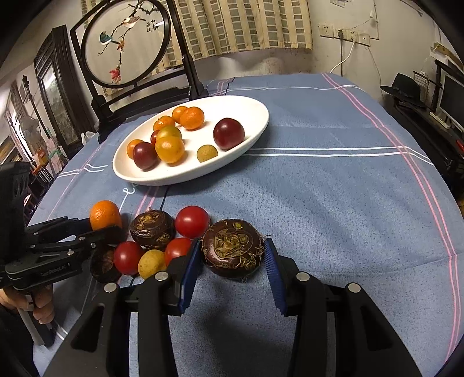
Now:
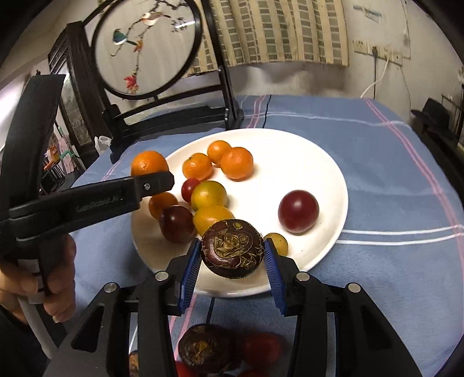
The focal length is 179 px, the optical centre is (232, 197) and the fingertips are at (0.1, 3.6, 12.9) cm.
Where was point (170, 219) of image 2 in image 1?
[139, 150]
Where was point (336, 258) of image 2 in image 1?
[263, 164]
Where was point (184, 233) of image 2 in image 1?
[148, 158]
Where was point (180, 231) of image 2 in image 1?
[145, 157]
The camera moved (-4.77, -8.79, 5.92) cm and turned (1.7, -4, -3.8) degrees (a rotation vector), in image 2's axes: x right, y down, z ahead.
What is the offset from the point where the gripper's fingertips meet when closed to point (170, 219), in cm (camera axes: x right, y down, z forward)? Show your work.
Match in image 1: (139, 150)
Lens distortion: too large to triangulate
Estimated depth: about 16.7 cm
Right of the camera: about -6.1 cm
Down from the camera: about 2.1 cm
Offset = (right, down, depth) - fingertips = (-6.1, 2.1, 16.7) - (0.1, 3.6, 12.9) = (-6.2, -1.5, 3.8) cm
Between the fingers? no
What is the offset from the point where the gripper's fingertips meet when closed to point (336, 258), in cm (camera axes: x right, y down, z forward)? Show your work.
Match in image 1: (263, 164)
Lens distortion: too large to triangulate
Estimated depth: about 14.4 cm
Right of the camera: about 10.0 cm
Down from the camera: about 5.9 cm
Offset = (right, down, depth) - fingertips = (10.0, 5.9, 14.4) - (0.1, 3.6, 12.9) = (9.9, 2.3, 1.5) cm
Between the fingers? no
